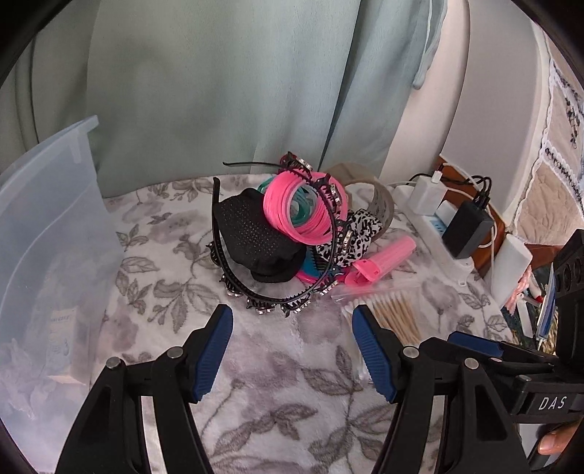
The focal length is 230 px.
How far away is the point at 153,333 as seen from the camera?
0.162 meters

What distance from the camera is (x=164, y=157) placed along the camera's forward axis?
27.8 centimetres

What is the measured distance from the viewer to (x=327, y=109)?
252 mm

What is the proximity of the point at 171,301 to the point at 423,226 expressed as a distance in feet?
1.079

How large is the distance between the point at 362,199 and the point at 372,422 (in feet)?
1.010

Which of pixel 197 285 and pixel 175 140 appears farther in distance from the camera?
pixel 175 140

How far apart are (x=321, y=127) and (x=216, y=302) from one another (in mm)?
259

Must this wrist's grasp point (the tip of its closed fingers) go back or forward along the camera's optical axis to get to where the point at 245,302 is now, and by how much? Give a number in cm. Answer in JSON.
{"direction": "forward", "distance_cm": 6.7}

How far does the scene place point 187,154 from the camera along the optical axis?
11.26 inches

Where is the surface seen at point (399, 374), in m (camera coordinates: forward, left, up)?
(0.066, -0.040, -0.045)

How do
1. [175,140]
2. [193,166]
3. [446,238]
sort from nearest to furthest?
[446,238], [175,140], [193,166]

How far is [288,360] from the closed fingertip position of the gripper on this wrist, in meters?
0.062

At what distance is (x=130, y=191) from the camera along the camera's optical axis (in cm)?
30.0

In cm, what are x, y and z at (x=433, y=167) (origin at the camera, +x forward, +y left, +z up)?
(38.0, -30.0, 17.7)

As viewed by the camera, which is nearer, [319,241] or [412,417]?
[412,417]

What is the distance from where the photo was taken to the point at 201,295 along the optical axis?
0.197 m

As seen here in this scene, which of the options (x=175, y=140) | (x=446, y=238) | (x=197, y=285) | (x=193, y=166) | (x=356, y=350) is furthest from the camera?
(x=193, y=166)

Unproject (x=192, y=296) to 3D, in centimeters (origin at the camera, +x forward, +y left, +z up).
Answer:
(19.4, 9.3, -4.3)

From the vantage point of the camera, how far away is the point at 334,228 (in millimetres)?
158

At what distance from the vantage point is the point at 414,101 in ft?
0.909

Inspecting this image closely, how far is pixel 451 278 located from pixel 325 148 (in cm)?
26.0

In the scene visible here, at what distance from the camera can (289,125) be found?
269mm

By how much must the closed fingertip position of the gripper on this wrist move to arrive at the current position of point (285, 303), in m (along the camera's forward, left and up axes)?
(0.050, 0.004, -0.009)

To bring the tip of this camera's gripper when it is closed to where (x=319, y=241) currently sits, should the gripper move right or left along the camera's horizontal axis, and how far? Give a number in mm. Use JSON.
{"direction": "right", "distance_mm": 25}

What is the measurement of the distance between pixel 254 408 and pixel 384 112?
39.9cm

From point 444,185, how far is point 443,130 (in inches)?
6.67
